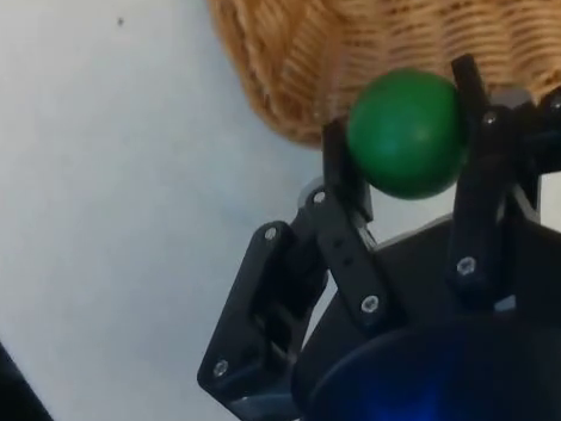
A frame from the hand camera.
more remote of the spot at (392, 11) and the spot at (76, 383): The spot at (76, 383)
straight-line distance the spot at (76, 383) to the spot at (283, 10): 324 millimeters
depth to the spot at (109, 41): 363 millimeters
